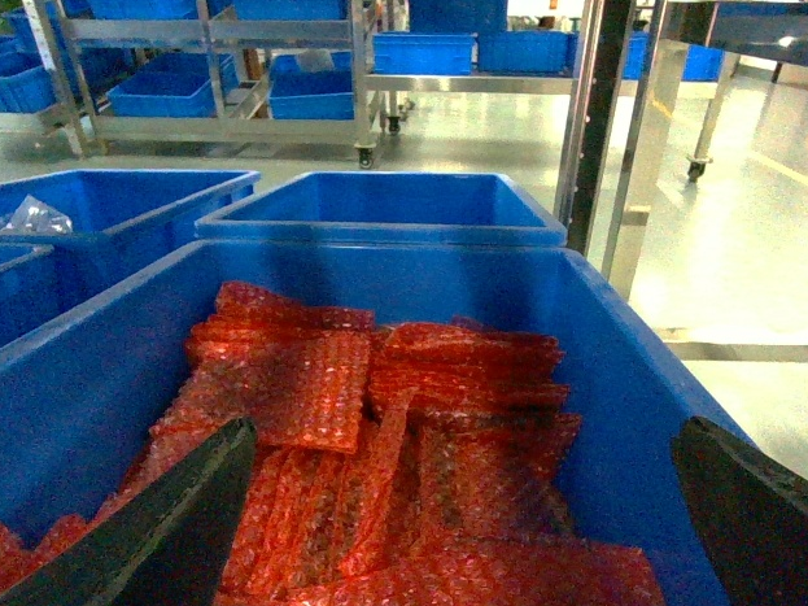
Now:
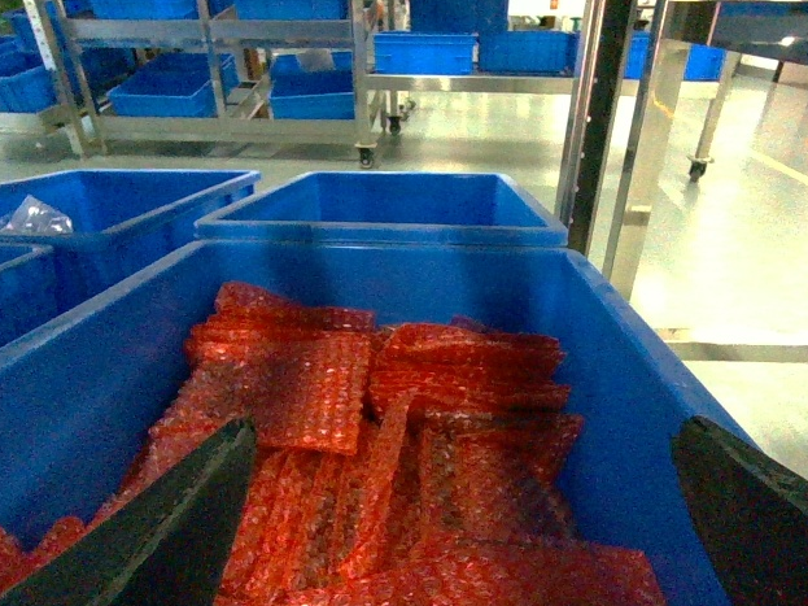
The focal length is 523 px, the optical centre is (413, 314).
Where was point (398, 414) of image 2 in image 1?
[398, 413]
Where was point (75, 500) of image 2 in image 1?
[77, 498]
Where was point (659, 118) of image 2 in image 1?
[658, 118]
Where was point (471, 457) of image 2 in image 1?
[470, 456]
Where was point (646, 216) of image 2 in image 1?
[645, 216]
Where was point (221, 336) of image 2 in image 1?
[221, 336]
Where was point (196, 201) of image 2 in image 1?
[196, 201]
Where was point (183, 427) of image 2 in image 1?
[184, 426]
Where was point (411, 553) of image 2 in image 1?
[411, 550]
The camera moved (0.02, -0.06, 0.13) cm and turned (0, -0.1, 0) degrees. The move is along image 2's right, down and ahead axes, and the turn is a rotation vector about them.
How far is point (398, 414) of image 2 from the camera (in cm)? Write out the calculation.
In image 1: (398, 413)
Lens distortion: small
With the camera's turn undone = (398, 413) rotated by (0, 0.1, 0) degrees = (399, 413)
Parallax in x = 399 − 398 = 1 px, too small to triangulate
Depth by eye ≈ 33.6 cm
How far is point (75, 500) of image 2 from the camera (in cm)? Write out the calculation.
In image 1: (77, 498)
Lens distortion: small
With the camera's turn undone = (77, 498) rotated by (0, 0.1, 0) degrees = (78, 498)
Parallax in x = 78 − 75 = 3 px, too small to triangulate
Depth by eye ≈ 29.2 cm
